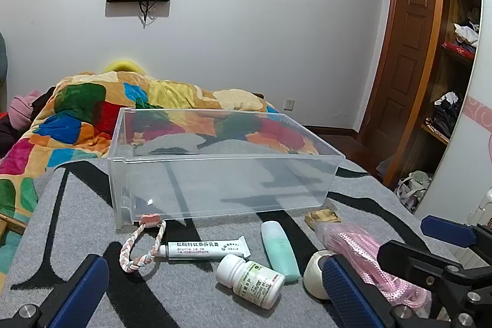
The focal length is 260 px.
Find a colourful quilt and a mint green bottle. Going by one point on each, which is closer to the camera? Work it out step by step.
Colourful quilt: pixel (83, 99), depth ≈ 65.0 cm
Mint green bottle: pixel (280, 250), depth ≈ 22.2 cm
Comparison: 22.2 < 65.0
Closer to the camera: mint green bottle
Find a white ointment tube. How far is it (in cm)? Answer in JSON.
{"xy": [207, 249], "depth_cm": 21.8}
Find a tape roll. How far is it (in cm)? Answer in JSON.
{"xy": [314, 275], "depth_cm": 18.8}
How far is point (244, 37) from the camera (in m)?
1.627
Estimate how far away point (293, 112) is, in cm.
211.4
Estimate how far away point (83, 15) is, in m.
1.230
